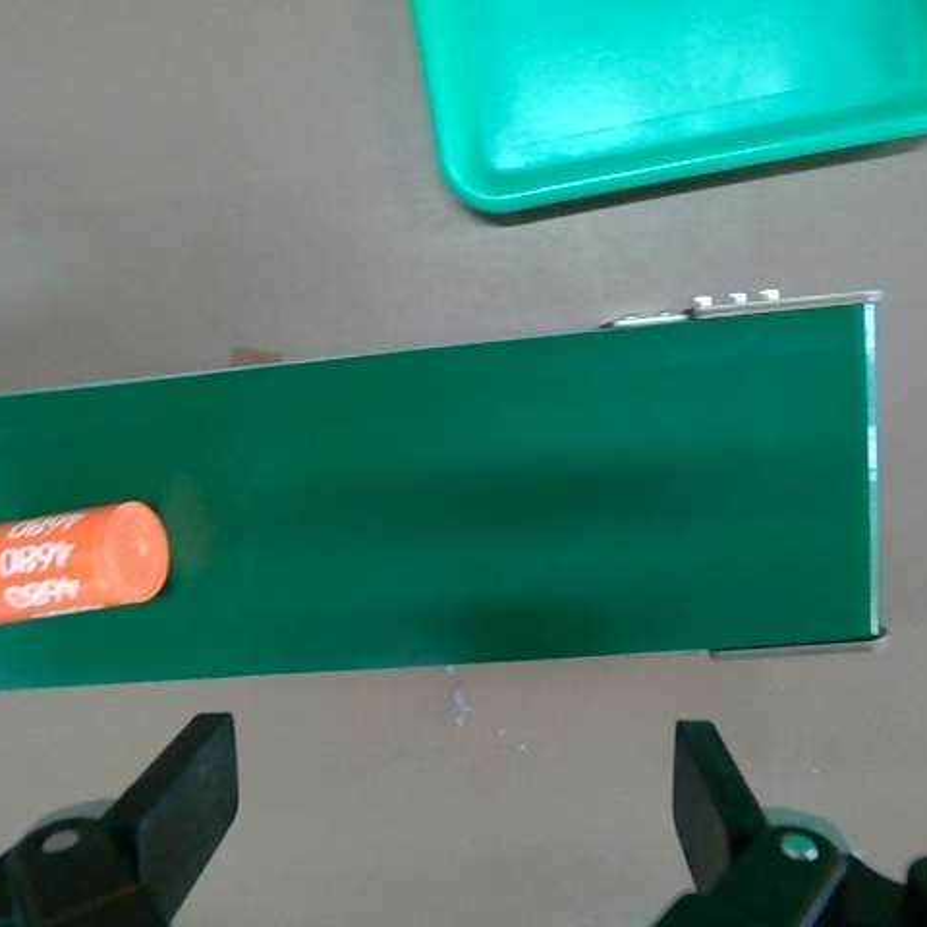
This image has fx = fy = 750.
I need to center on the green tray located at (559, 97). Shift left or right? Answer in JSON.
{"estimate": "right"}
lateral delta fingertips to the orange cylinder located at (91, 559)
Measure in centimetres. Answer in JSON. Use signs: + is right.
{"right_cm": -17.3}
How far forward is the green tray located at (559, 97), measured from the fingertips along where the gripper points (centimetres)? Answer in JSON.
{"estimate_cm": 23.3}
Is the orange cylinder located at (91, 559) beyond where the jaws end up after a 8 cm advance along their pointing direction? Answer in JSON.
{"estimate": true}
